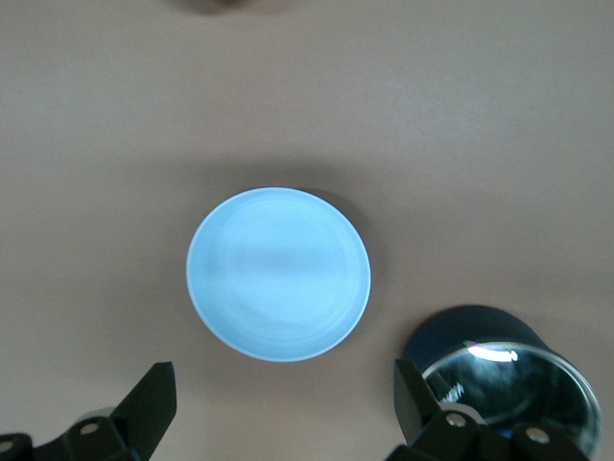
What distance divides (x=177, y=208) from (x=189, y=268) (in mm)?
70

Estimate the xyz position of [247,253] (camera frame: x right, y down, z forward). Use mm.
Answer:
(-70, 24, 417)

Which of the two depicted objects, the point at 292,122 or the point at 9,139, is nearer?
the point at 292,122

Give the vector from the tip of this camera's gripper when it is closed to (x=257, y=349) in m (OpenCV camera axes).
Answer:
(-0.049, 0.075, 0.264)

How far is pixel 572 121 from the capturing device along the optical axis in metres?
0.348

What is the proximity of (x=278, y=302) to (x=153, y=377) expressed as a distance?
296 mm

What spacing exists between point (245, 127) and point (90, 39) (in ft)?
0.618

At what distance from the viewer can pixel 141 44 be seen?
38.4 cm

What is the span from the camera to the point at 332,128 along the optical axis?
37.9 centimetres

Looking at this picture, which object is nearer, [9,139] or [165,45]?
[165,45]

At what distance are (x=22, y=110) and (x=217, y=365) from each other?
1.218 feet

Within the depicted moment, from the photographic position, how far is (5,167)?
0.434 metres

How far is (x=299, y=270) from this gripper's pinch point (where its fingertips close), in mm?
251

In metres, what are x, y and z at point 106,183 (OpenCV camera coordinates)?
(-0.233, -0.055, 0.424)

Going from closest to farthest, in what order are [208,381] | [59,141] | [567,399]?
[567,399] → [59,141] → [208,381]

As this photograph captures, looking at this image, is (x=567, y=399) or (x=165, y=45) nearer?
(x=567, y=399)

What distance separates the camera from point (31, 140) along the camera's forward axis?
0.423 metres

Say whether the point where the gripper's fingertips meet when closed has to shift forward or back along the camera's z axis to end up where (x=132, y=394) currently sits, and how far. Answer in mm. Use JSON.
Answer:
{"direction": "back", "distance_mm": 42}

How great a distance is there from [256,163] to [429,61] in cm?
19.8

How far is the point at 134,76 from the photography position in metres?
0.392

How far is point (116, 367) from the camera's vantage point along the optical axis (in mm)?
478

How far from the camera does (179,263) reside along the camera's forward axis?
0.436 meters

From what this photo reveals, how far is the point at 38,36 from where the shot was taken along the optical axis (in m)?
0.395

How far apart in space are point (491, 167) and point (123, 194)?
0.400m

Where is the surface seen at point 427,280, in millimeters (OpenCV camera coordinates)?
(128, 53, 403)

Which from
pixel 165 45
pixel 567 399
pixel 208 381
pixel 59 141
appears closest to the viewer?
pixel 567 399

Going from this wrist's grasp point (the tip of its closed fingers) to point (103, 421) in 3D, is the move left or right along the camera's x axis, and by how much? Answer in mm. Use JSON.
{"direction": "left", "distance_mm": 49}
